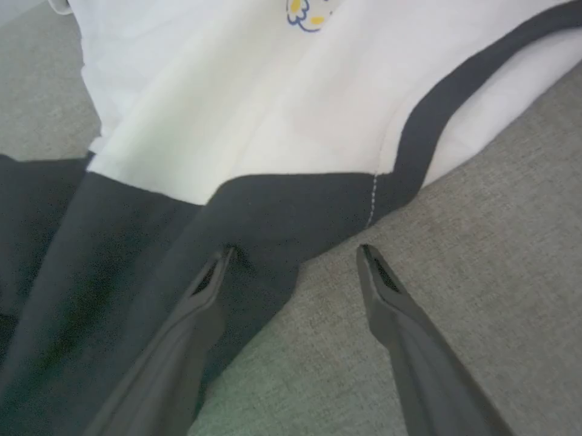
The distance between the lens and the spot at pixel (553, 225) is 4.2 in.
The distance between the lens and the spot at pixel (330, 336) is 4.2 in.
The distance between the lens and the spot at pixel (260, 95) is 5.2 in.
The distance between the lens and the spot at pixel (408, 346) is 2.6 in.
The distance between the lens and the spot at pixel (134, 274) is 4.6 in.
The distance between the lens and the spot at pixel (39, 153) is 6.4 in.
